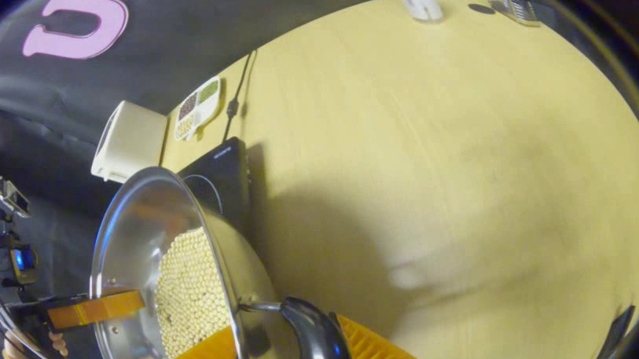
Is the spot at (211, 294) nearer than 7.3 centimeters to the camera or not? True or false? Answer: false
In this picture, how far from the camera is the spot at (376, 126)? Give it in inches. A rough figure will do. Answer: 9 inches
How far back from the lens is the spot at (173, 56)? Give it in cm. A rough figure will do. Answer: 41 centimeters
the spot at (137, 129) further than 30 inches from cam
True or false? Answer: false
